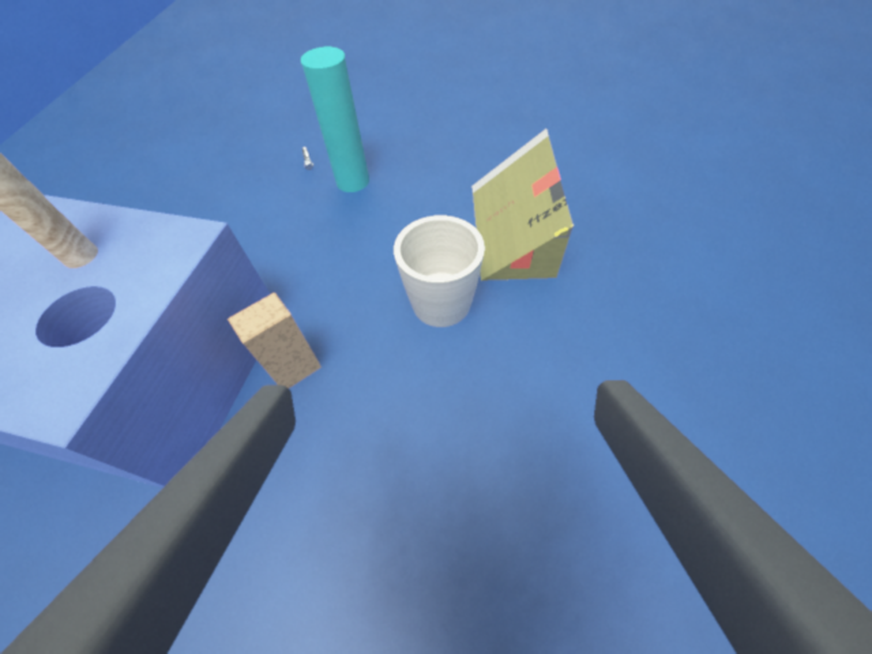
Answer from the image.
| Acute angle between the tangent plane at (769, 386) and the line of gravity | 90 deg |
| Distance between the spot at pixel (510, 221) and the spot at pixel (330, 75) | 13.6 cm |
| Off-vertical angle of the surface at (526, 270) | 0 deg |
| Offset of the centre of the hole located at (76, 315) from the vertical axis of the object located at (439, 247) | 15.4 cm |
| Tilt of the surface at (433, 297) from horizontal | 84 deg |
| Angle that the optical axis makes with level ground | 57 deg |
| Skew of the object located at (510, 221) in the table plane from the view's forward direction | 3 deg |
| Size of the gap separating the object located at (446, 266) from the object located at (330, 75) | 9.9 cm |
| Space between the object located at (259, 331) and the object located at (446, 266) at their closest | 5.6 cm |
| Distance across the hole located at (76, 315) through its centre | 3.0 cm |
